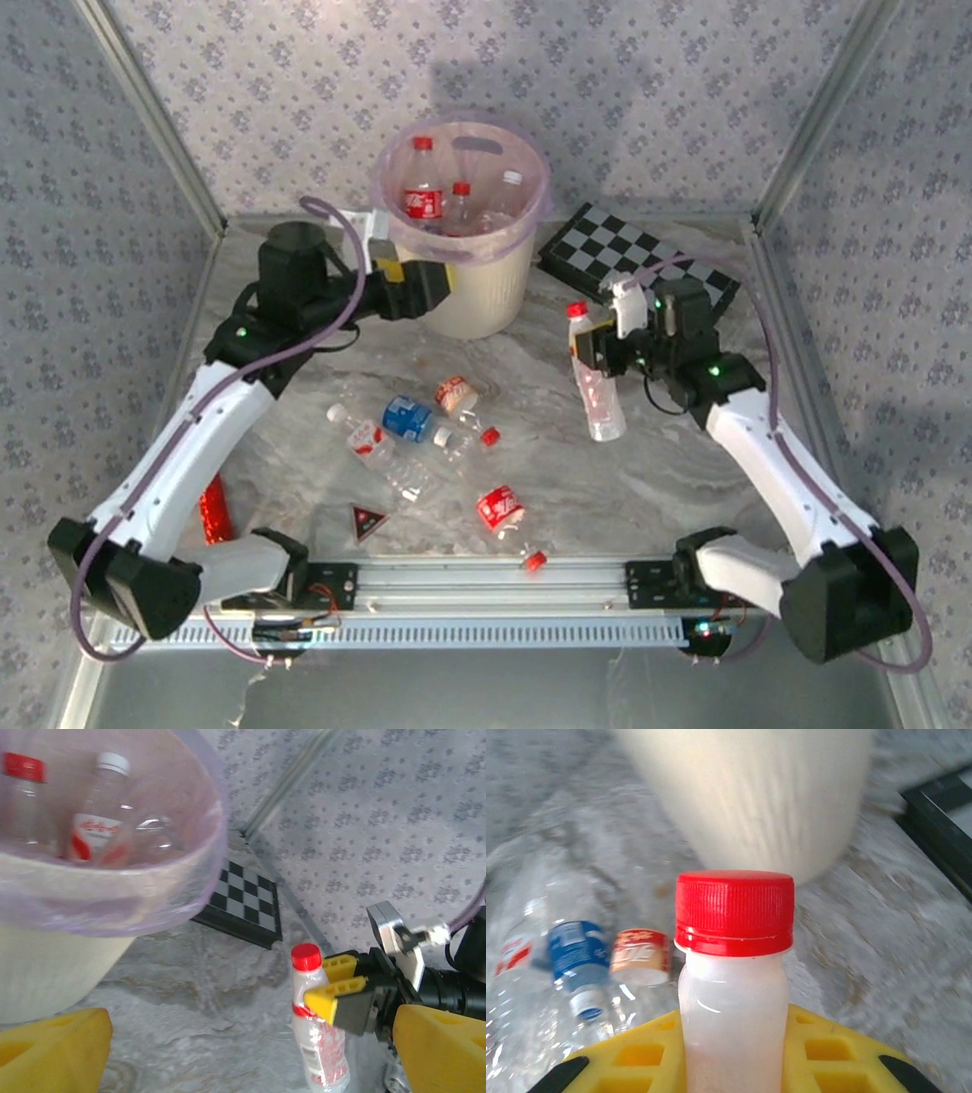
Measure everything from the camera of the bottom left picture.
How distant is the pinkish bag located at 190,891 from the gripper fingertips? 0.131 m
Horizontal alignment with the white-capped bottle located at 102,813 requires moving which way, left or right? left
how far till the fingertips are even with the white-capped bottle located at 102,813 0.248 m
